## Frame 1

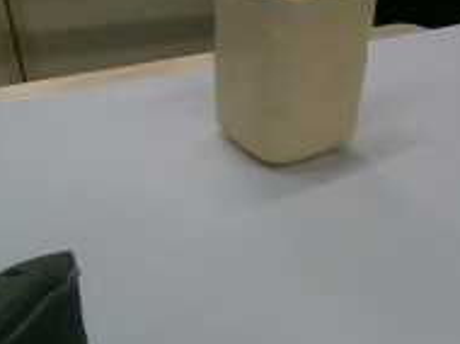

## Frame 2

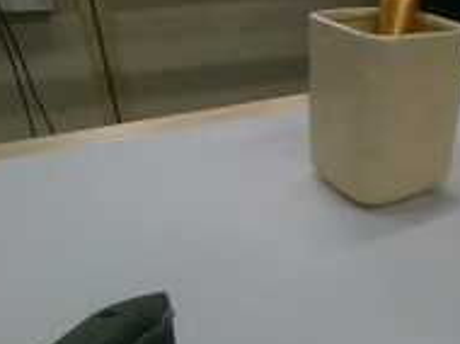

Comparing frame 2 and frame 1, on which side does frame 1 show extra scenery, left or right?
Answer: right
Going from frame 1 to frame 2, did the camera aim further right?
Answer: no
